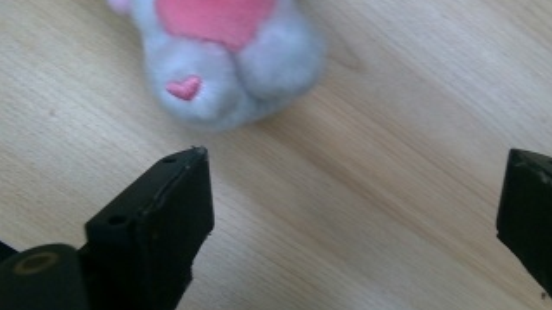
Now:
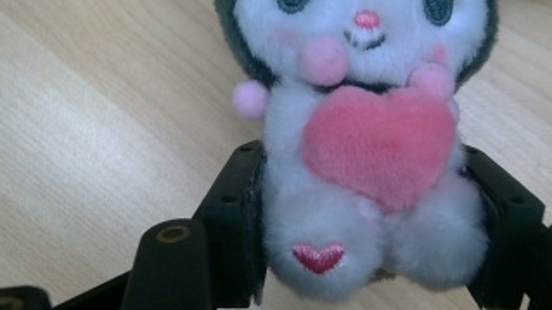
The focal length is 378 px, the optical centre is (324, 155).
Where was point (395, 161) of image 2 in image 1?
moved
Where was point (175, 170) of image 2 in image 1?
[103, 40]
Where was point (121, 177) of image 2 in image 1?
[41, 53]
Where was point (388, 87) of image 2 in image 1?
moved
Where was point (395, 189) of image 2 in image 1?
moved
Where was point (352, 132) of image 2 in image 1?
moved
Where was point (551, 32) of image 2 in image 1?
out of view
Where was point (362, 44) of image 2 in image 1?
out of view
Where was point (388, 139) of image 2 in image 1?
moved
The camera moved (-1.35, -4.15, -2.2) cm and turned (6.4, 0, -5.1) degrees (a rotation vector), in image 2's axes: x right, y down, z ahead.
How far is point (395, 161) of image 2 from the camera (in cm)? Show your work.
Same point in image 1: it moved, so can't triangulate
Depth by eye ≈ 6.7 cm
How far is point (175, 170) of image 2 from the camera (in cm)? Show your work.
Same point in image 1: (103, 40)
Lens distortion: small
With the camera's turn undone = (103, 40) rotated by (-6.4, 0, 5.1) degrees = (118, 66)
Parallax in y = 66 − 170 = -104 px
Pixels from centre = 66 − 155 = -89 px
Depth = (focal length × move down − pixels from centre × move ahead) / parallax = (378 × (-4.15) − (-89) × (-2.2)) / (-104) = (-1568.7 − 195.8) / (-104) = -1764.5 / (-104) = 17.0 cm
